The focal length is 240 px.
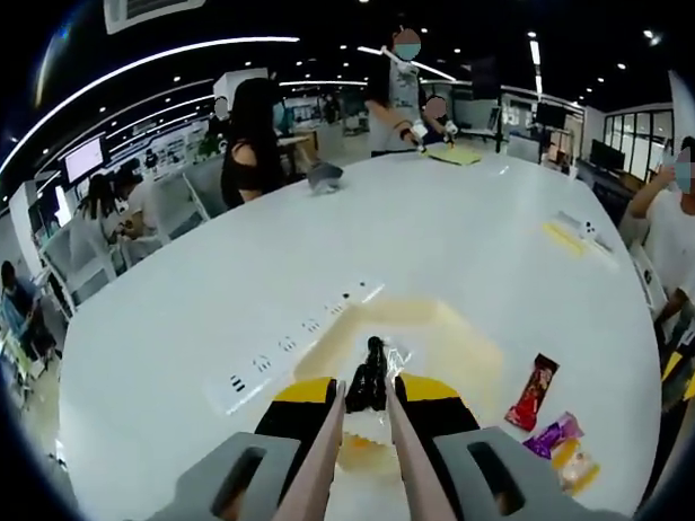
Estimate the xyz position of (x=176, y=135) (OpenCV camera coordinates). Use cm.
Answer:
(-391.5, -283.0, 383.6)

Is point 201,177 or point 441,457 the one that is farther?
point 201,177

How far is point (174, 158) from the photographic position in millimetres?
4037

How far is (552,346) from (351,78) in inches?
245.92

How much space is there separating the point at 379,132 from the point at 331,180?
70.5 centimetres

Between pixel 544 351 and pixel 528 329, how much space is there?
4.2cm

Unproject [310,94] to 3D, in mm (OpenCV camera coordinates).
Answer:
(-874, -3746, 4404)

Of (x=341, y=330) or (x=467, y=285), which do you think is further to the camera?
(x=467, y=285)

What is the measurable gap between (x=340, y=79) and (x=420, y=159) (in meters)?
5.145

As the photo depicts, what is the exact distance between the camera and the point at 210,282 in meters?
0.411

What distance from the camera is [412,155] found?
46.00 inches

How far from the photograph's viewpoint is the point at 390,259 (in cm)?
41.3

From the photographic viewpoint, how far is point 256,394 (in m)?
0.228

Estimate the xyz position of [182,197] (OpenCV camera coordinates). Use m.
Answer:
(-1.113, -0.423, 1.286)

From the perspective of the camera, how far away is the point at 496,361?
0.654 ft

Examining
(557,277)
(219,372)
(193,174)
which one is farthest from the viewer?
(193,174)

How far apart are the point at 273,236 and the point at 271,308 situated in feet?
0.764

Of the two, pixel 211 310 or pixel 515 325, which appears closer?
pixel 515 325

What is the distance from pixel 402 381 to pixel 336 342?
0.177 m

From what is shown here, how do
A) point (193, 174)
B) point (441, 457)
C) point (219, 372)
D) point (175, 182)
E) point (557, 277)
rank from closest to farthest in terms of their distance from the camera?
1. point (441, 457)
2. point (219, 372)
3. point (557, 277)
4. point (193, 174)
5. point (175, 182)

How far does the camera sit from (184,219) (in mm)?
1352

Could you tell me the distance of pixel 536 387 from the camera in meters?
0.171

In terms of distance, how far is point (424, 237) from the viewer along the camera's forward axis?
0.465 m
